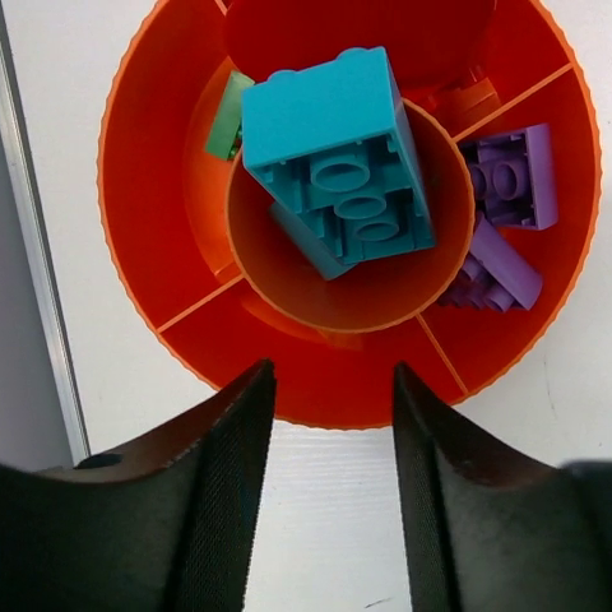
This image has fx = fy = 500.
Q: If the arm must approach the purple lego located at column 510, row 165 from the side without crossing over the green lego located at column 223, row 140 in the image, should it come from the left or right?
A: right
Q: Which direction, right or left in the image, do you nudge the green lego located at column 223, row 140 to move it farther from the purple lego located at column 510, row 165?
A: left
